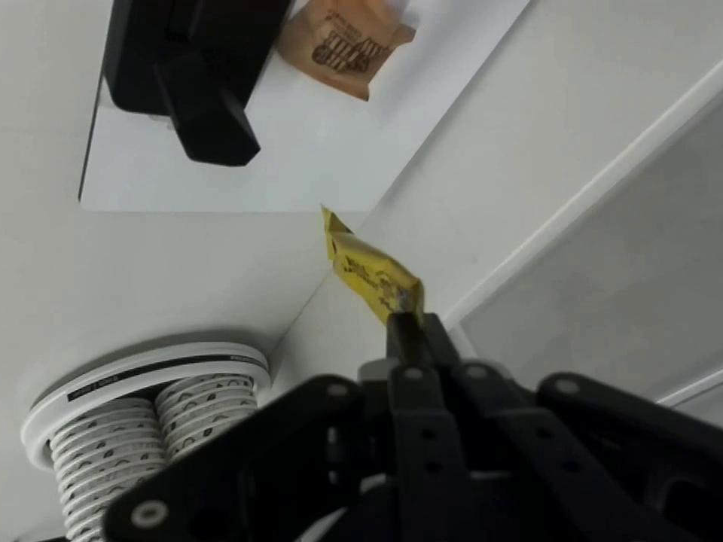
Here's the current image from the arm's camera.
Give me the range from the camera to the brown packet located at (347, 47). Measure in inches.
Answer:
around 10.0 in
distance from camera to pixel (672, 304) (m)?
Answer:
around 0.266 m
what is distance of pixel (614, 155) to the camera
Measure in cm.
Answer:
around 26.9 cm
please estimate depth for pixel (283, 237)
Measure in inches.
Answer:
around 15.5 in
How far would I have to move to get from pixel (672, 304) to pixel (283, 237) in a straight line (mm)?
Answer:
around 239 mm
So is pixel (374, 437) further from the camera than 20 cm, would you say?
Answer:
nope
